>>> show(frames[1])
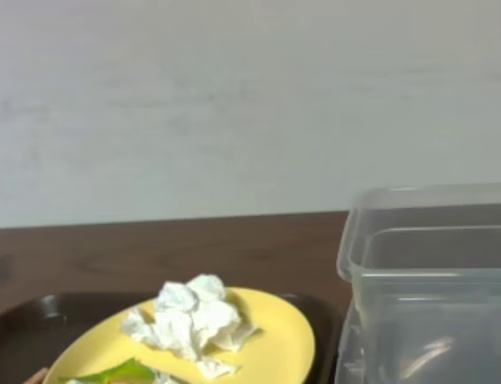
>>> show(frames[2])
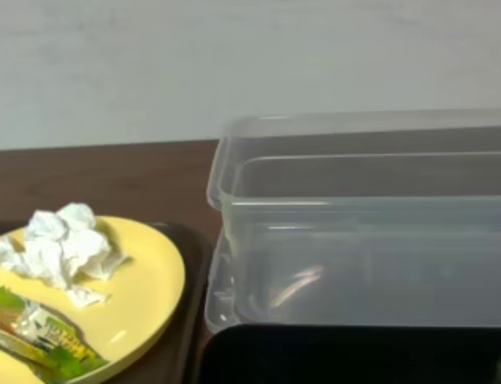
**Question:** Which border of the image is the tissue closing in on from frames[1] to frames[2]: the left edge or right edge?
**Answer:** left edge

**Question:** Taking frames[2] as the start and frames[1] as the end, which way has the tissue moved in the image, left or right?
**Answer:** right

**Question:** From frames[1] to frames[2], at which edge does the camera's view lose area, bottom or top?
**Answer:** top

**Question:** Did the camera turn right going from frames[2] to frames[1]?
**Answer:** no

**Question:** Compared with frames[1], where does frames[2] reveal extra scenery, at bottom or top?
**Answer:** bottom

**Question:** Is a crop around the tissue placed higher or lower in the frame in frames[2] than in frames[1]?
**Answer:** higher

